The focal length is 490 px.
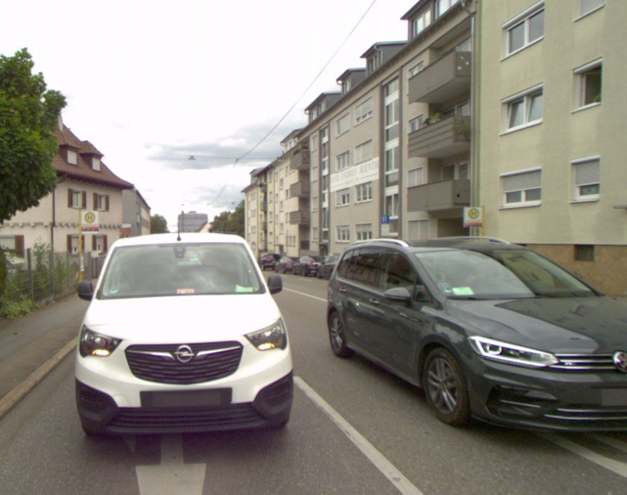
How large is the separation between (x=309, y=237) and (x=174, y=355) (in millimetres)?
47430

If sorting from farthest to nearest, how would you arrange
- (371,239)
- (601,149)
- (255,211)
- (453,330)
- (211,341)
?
(255,211) → (371,239) → (601,149) → (453,330) → (211,341)

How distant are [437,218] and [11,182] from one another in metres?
21.6

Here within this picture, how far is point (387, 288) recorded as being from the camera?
245 inches

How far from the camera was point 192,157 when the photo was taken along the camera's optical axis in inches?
1319

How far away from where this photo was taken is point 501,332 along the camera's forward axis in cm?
453

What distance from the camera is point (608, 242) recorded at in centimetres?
1737

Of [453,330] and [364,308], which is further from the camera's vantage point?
[364,308]

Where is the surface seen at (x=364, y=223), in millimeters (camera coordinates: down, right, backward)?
(-1599, 2986, -35694)

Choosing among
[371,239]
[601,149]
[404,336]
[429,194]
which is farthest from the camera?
[371,239]

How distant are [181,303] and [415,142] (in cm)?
2344

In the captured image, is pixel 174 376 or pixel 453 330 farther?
pixel 453 330

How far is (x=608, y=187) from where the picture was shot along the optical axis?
56.9 ft

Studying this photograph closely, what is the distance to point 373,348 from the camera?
587 centimetres

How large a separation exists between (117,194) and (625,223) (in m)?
29.0

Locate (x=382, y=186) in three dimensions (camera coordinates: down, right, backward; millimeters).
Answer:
(-3733, 3787, -32595)

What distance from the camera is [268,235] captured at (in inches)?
2753

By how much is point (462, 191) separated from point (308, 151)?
25.8 metres

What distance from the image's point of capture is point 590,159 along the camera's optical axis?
18022 mm

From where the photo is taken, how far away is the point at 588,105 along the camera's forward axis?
18593 millimetres

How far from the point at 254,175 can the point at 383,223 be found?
160ft

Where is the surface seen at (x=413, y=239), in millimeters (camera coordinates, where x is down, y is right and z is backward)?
(-408, 4979, -29233)

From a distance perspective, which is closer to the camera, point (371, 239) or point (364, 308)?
point (364, 308)
